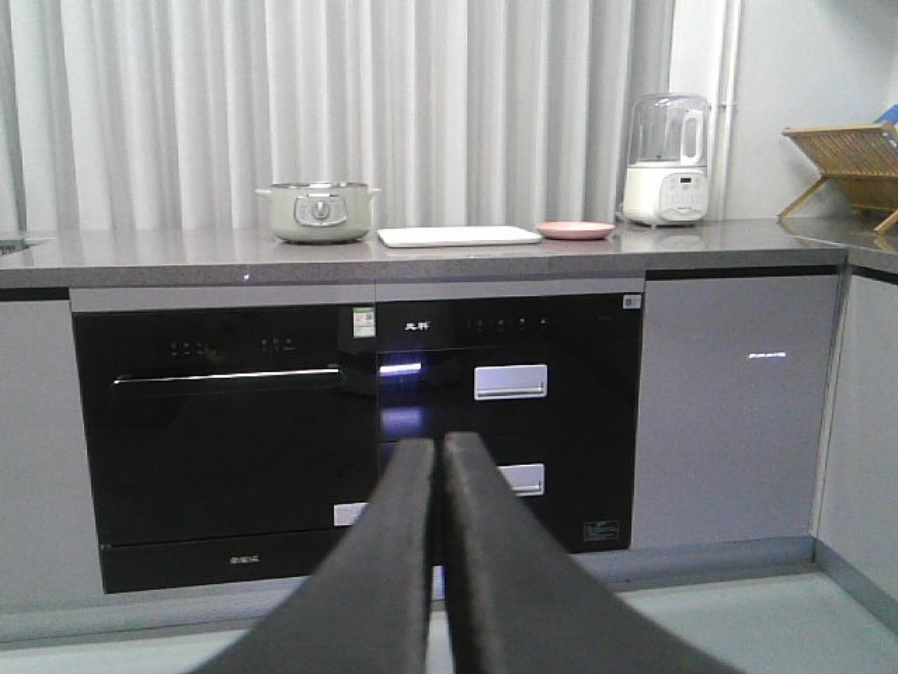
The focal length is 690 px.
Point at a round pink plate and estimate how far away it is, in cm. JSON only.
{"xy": [553, 230], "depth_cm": 171.3}
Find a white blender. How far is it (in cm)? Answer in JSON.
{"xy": [665, 190], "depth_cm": 189.7}
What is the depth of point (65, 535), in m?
1.449
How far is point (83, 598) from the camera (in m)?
1.489
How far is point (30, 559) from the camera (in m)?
1.450
